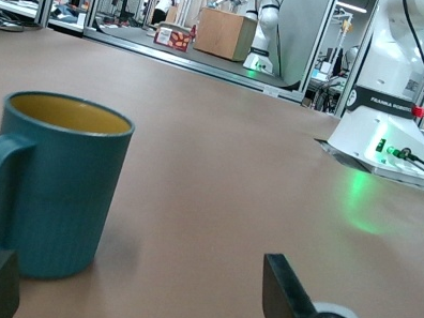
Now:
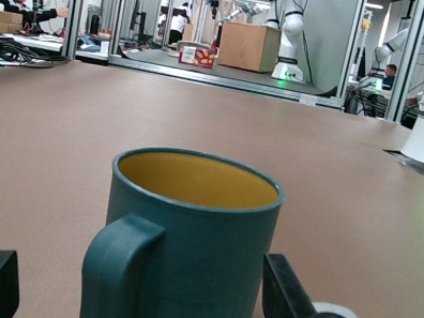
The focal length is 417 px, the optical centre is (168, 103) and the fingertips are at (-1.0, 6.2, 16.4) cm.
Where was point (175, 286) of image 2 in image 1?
[42, 185]
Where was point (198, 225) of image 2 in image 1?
[61, 142]
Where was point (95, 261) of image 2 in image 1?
out of view
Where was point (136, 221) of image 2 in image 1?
[15, 137]
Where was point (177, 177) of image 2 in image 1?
[55, 111]
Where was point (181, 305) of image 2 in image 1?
[45, 199]
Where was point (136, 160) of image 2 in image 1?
[27, 97]
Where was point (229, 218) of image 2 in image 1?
[85, 139]
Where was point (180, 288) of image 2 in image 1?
[45, 187]
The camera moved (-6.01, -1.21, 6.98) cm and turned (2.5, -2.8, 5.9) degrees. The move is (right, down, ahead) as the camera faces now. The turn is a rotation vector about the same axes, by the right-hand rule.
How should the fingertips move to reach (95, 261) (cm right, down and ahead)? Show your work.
In image 1: out of view, so can't triangulate
Depth by eye ≈ 14.9 cm
Right of the camera = (x − centre x) × depth ÷ focal length = (95 − 168) × 14.9 ÷ 417 = -2.6 cm
Down from the camera = (y − centre y) × depth ÷ focal length = (261 − 103) × 14.9 ÷ 417 = 5.6 cm
From the fingertips = (right, down, depth) − fingertips = (-2.6, 5.6, 14.9) − (-1.0, 6.2, 16.4) = (-1.6, -0.6, -1.5) cm
Between the fingers? yes
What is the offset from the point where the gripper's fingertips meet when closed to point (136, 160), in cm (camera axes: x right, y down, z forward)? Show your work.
In image 1: (27, 97)
Lens distortion: small
Corrected for the turn = (27, 97) rotated by (-2.5, 2.8, -5.9) degrees = (50, 128)
Shift in x = 50 − 136 = -86 px
Pixels from centre = 50 − 168 = -118 px
Depth = (focal length × move right − pixels from centre × move ahead) ÷ shift = (417 × (-6.01) − (-118) × 6.98) ÷ (-86) = (-2506.17 − (-823.64)) ÷ (-86) = -1682.53 ÷ (-86) = 19.6 cm
Right of the camera = (x − centre x) × depth ÷ focal length = (136 − 168) × 19.6 ÷ 417 = -1.5 cm
Down from the camera = (y − centre y) × depth ÷ focal length = (160 − 103) × 19.6 ÷ 417 = 2.7 cm
From the fingertips = (right, down, depth) − fingertips = (-1.5, 2.7, 19.6) − (-1.0, 6.2, 16.4) = (-0.5, -3.5, 3.2) cm
Between the fingers? no
